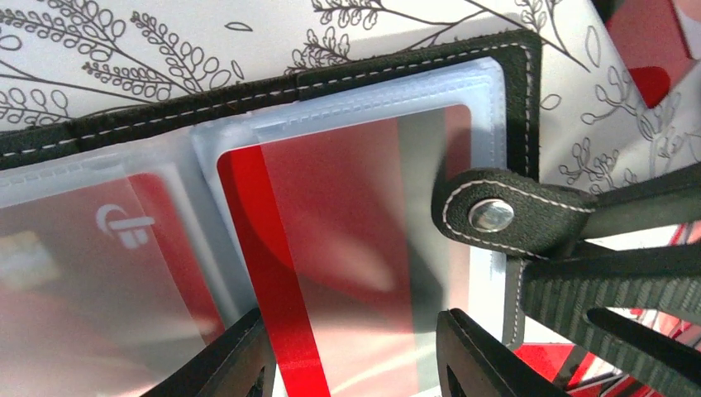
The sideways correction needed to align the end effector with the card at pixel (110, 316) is 5.5 cm to the left.
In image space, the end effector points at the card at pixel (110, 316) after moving up.
